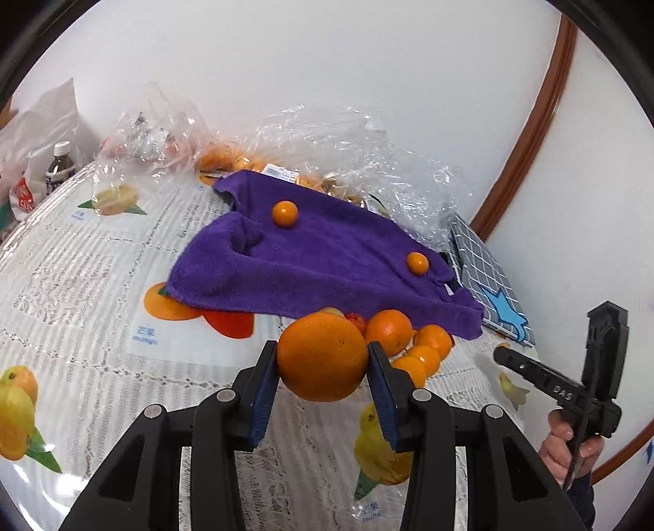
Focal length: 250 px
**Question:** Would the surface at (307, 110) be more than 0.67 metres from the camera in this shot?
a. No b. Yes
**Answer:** a. No

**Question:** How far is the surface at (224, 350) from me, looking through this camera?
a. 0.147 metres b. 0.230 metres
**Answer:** a. 0.147 metres

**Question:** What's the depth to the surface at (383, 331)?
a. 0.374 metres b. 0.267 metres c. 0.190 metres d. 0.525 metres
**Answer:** c. 0.190 metres

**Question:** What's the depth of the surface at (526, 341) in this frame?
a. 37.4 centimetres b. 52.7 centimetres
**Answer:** a. 37.4 centimetres

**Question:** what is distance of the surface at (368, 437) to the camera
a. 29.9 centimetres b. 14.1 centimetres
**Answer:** b. 14.1 centimetres

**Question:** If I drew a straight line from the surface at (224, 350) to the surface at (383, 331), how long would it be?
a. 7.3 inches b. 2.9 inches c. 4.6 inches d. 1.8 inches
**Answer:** c. 4.6 inches

